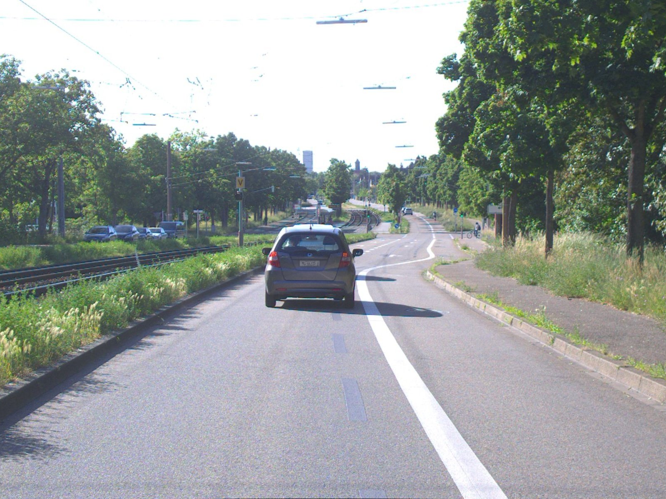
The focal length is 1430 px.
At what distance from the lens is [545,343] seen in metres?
19.3

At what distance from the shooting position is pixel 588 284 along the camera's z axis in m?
28.8

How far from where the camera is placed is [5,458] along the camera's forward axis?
9190 millimetres

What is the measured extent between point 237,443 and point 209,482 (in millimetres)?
1588

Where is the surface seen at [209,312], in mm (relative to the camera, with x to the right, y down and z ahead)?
(-2122, 1067, 24479)

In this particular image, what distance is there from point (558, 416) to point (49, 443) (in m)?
4.19

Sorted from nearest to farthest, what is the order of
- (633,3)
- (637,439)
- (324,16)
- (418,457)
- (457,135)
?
(418,457)
(637,439)
(633,3)
(324,16)
(457,135)

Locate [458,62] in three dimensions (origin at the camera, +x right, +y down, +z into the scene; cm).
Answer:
(460, -680, 5234)

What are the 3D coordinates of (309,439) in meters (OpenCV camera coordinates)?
(-0.17, 1.34, 10.15)

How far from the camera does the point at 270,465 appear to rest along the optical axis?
9.06 m

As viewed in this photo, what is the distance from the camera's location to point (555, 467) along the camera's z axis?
362 inches

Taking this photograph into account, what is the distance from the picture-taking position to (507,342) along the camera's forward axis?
62.5 feet

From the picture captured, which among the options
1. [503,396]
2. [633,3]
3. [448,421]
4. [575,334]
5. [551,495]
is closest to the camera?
[551,495]

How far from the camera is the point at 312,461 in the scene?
9.19 metres

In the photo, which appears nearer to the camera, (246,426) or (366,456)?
(366,456)

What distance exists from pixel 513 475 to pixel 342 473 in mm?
1052

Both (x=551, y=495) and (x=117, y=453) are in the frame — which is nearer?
(x=551, y=495)

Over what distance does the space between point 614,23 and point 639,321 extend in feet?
21.8

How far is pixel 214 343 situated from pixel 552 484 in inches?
386

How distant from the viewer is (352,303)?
2729 centimetres

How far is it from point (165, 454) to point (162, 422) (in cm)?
141

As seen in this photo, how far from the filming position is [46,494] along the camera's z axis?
7.98m

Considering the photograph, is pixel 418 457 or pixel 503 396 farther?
pixel 503 396
